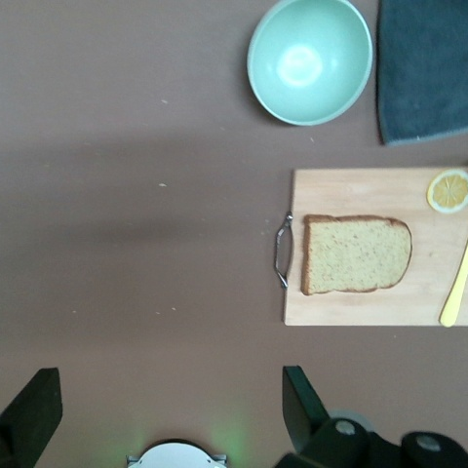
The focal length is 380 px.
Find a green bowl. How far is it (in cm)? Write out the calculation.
Pixel: (310, 48)
Endpoints: (248, 62), (371, 62)
Apparent size = 371 - 248 = 123 px
Real size ≈ 13.6 cm
Distance = focal length · real size / apparent size = 380 · 13.6 / 123 = 42.0 cm
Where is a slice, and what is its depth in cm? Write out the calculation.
Pixel: (354, 253)
Endpoints: (305, 254), (410, 256)
Apparent size = √((410 - 305)² + (256 - 254)²) = 105 px
Real size ≈ 14.8 cm
Distance = focal length · real size / apparent size = 380 · 14.8 / 105 = 53.6 cm
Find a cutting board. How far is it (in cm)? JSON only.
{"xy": [336, 192], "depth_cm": 50.2}
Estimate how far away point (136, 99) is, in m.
0.48
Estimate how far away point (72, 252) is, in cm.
55.1
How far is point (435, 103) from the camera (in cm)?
46.5
